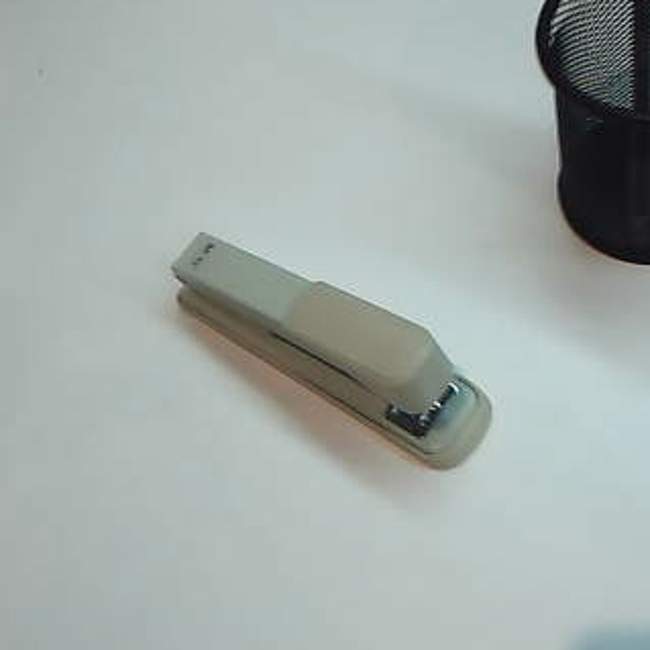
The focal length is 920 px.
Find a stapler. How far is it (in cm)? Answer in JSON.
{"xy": [353, 351], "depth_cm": 34.7}
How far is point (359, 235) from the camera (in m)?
0.442
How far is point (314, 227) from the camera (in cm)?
45.1
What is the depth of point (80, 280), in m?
0.471
